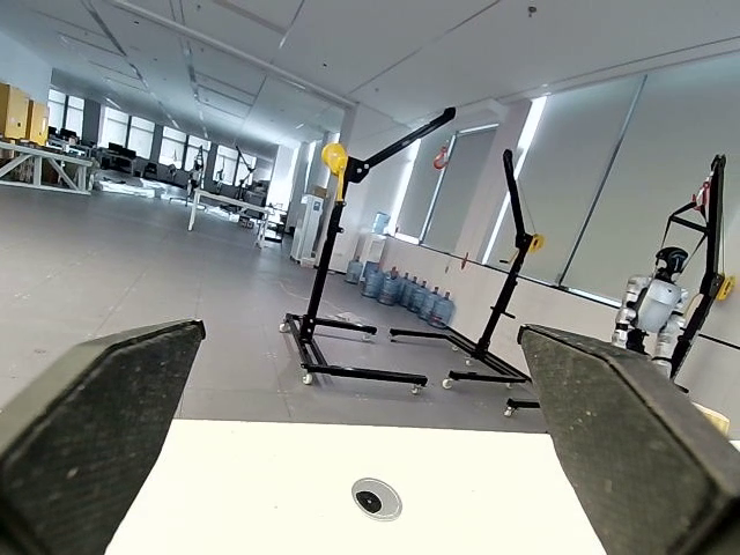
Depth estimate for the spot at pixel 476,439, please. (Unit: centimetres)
The spot at pixel 476,439 sits about 56.9 cm away.
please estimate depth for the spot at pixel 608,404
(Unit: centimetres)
Roughly 6.4 cm.
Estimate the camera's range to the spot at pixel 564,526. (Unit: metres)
It's roughly 0.433 m from the lens.
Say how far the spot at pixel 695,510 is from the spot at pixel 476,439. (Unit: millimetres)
My estimate is 572 mm.
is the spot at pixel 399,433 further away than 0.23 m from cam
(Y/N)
Y
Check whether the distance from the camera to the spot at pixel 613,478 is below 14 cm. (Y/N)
Y
